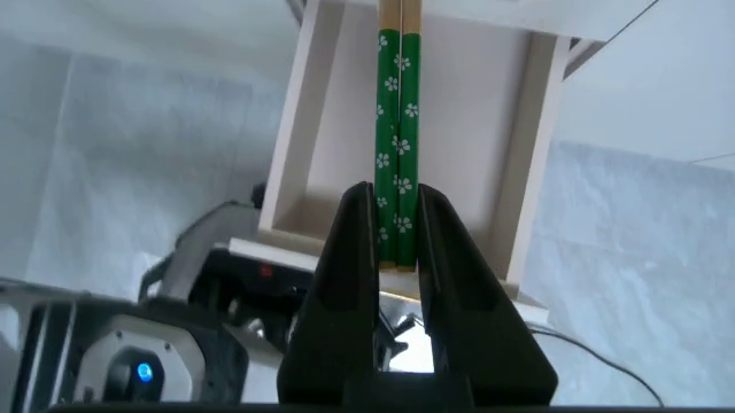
Query: Estimate the distance from the camera to the spot at [277, 207].
Result: 52.6 centimetres
Query: Estimate, in the real 3D scene, the distance from the spot at [277, 207] to the spot at [323, 127].
Result: 19.4 centimetres
Query: Which is farther away in this picture, the spot at [323, 127] or the spot at [242, 117]?
Result: the spot at [242, 117]
Query: depth of the spot at [38, 85]
Result: 101.3 centimetres
